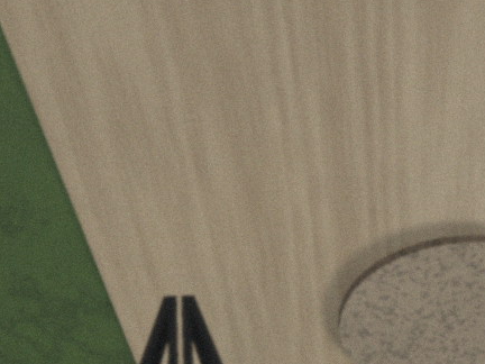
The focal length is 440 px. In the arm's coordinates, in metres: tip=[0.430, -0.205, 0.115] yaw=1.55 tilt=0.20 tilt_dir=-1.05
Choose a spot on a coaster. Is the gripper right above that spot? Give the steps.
Coaster: pixel (447, 315)
Spot straight below the gripper: (208, 148)
Error right in the picture ≈ 0.105 m
Error up in the picture ≈ -0.075 m
Picture right, in the arm's axes = (cos(yaw), sin(yaw)) = (cos(1.55), sin(1.55)) = (0.021, 1.000)
Picture up, in the arm's axes = (-sin(yaw), cos(yaw)) = (-1.000, 0.021)
Move = error right * picture right + error up * picture up = 0.105 * (0.021, 1.000) + (-0.075) * (-1.000, 0.021) = (0.077, 0.103) m
Target = tip + move = (0.430, -0.205) + (0.077, 0.103) = (0.507, -0.102) m
Distance to move = sqrt(0.077^2 + 0.103^2) = 0.129 m
Lined up (within 0.02 m)? 0.129 >= 0.02, so no
